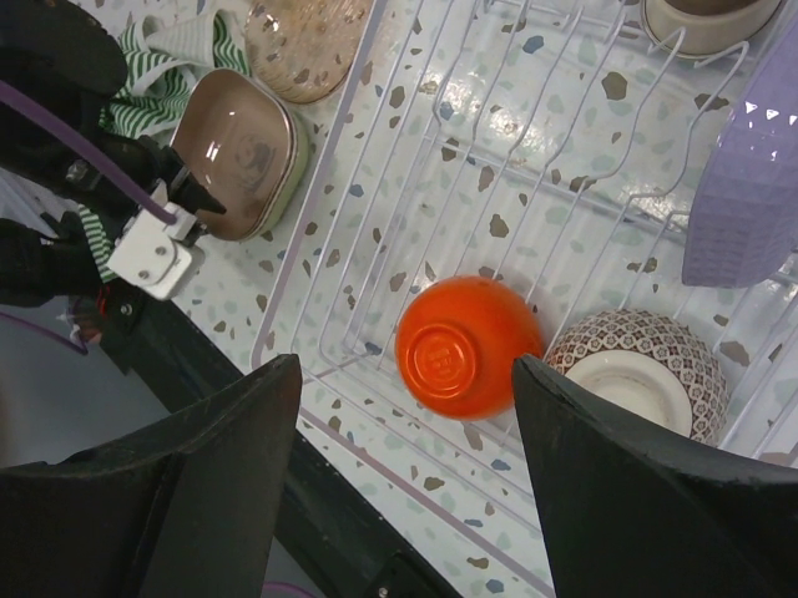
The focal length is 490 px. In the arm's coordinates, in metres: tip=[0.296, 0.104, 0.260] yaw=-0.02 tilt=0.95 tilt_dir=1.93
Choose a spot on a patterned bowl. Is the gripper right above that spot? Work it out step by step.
Patterned bowl: pixel (641, 360)
Going straight down, the gripper lands at: (561, 324)
Gap right in the picture ≈ 0.058 m
Gap up in the picture ≈ -0.016 m
Picture right, in the arm's axes = (cos(yaw), sin(yaw)) = (cos(-0.02), sin(-0.02)) = (1.000, -0.020)
Picture up, in the arm's axes = (-sin(yaw), cos(yaw)) = (0.020, 1.000)
Move = gap right * picture right + gap up * picture up = 0.058 * (1.000, -0.020) + (-0.016) * (0.020, 1.000) = (0.058, -0.017) m
Goal = tip + move = (0.296, 0.104) + (0.058, -0.017) = (0.354, 0.087) m
Distance to move = sqrt(0.058^2 + (-0.017)^2) = 0.060 m
Lined up (within 0.02 m)? 0.060 >= 0.02, so no
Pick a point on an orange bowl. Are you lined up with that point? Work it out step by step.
Orange bowl: pixel (464, 330)
Going straight down, the gripper lands at: (561, 324)
Gap right in the picture ≈ -0.047 m
Gap up in the picture ≈ -0.001 m
Picture right, in the arm's axes = (cos(yaw), sin(yaw)) = (cos(-0.02), sin(-0.02)) = (1.000, -0.020)
Picture up, in the arm's axes = (-sin(yaw), cos(yaw)) = (0.020, 1.000)
Move = gap right * picture right + gap up * picture up = -0.047 * (1.000, -0.020) + (-0.001) * (0.020, 1.000) = (-0.047, 0.000) m
Goal = tip + move = (0.296, 0.104) + (-0.047, 0.000) = (0.249, 0.104) m
Distance to move = sqrt((-0.047)^2 + 0.000^2) = 0.047 m
Lined up (within 0.02 m)? 0.047 >= 0.02, so no
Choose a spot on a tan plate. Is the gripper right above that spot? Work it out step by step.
Tan plate: pixel (240, 142)
Going straight down, the gripper lands at: (561, 324)
Gap right in the picture ≈ -0.313 m
Gap up in the picture ≈ 0.178 m
Picture right, in the arm's axes = (cos(yaw), sin(yaw)) = (cos(-0.02), sin(-0.02)) = (1.000, -0.020)
Picture up, in the arm's axes = (-sin(yaw), cos(yaw)) = (0.020, 1.000)
Move = gap right * picture right + gap up * picture up = -0.313 * (1.000, -0.020) + 0.178 * (0.020, 1.000) = (-0.309, 0.184) m
Goal = tip + move = (0.296, 0.104) + (-0.309, 0.184) = (-0.013, 0.288) m
Distance to move = sqrt((-0.309)^2 + 0.184^2) = 0.360 m
Lined up (within 0.02 m)? 0.360 >= 0.02, so no
